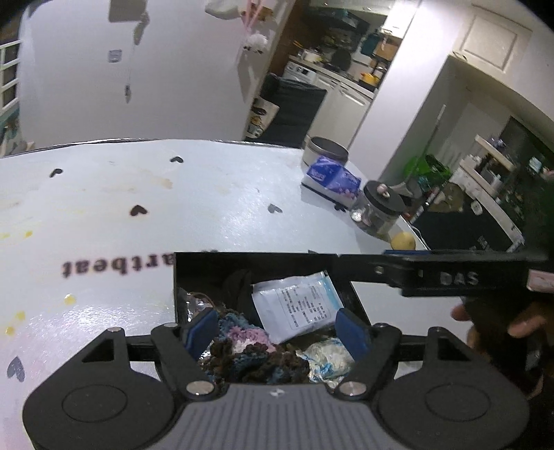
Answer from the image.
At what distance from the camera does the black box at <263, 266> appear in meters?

0.293 m.

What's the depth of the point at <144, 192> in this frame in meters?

0.380 m.

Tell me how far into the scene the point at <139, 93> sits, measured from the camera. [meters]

0.817 m.

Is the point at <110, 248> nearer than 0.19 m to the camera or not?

No.

